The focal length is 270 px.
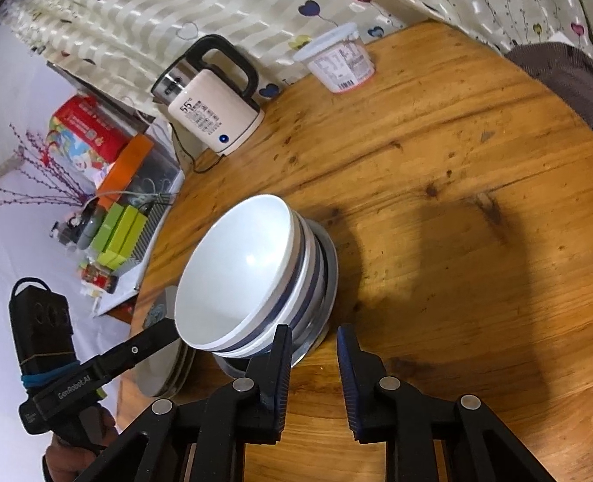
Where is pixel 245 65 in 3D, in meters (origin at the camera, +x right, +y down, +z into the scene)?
(-0.106, -0.356, 0.451)

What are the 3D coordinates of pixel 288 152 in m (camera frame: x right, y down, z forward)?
(-0.013, -0.127, 0.370)

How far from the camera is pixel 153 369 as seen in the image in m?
0.267

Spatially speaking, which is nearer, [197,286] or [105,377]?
[105,377]

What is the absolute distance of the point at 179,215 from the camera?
566 mm

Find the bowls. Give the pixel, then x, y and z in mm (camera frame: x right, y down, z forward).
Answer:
[240, 272], at (-42, 24, 198)

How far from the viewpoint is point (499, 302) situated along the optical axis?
0.383ft

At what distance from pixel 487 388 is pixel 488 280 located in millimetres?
64

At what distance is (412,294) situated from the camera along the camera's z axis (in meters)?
0.157

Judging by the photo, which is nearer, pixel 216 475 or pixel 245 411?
pixel 216 475

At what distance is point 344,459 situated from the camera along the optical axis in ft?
0.403

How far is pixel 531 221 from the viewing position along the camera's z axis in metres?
0.122

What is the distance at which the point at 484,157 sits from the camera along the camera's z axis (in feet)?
0.545

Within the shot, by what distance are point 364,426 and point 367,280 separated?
0.434 feet

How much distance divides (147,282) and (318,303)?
508 millimetres

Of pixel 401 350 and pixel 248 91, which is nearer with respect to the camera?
pixel 401 350

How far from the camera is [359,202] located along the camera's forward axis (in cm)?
22.9

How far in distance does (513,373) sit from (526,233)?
86 mm
